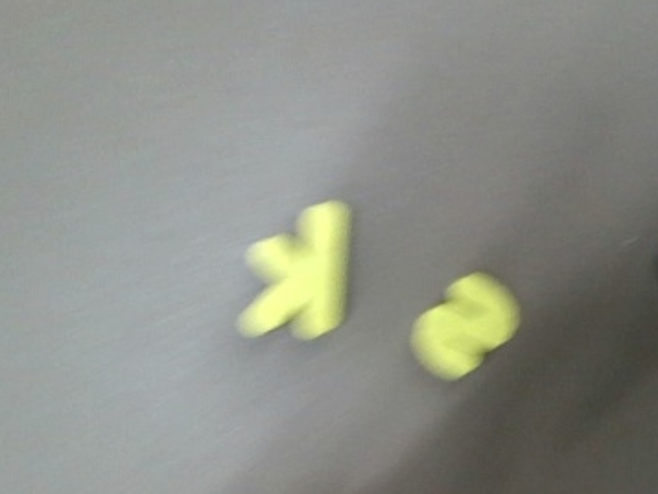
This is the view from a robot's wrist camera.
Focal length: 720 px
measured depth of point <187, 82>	19.3 centimeters
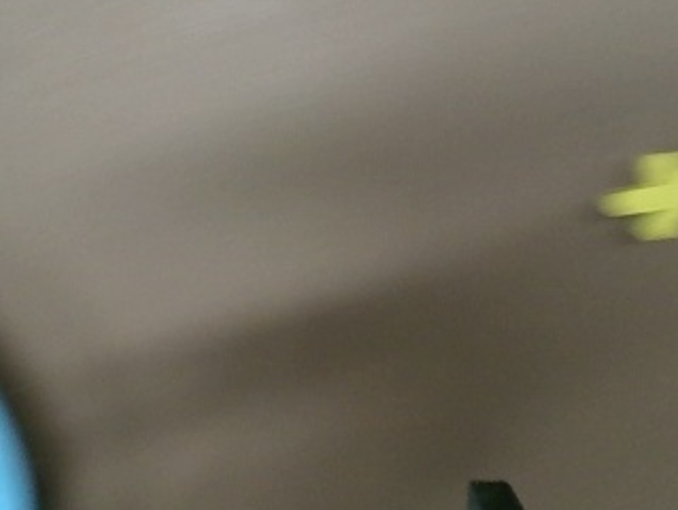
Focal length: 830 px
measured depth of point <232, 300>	27.7 centimeters
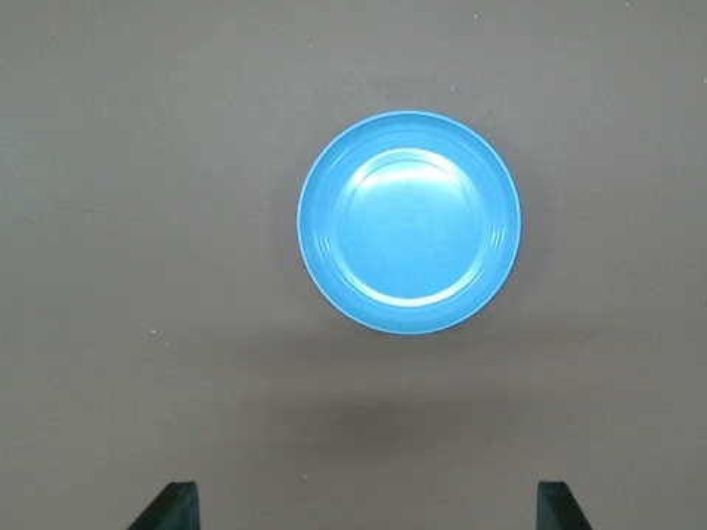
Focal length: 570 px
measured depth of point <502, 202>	50.1 centimeters
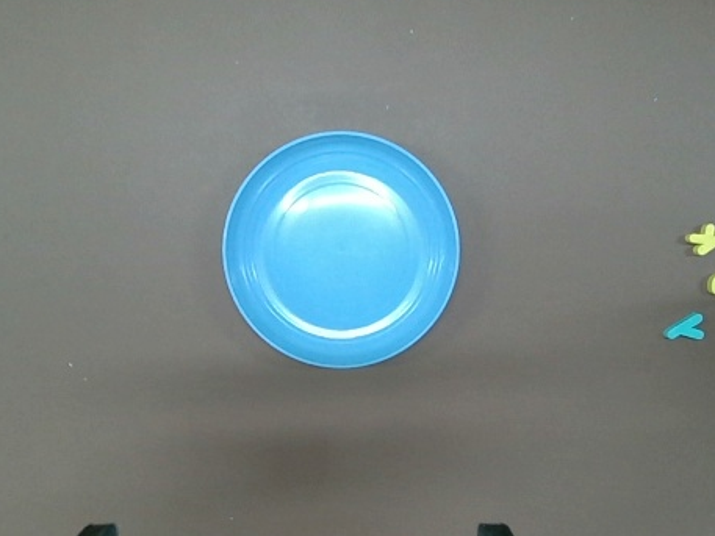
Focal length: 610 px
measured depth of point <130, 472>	53.5 centimeters
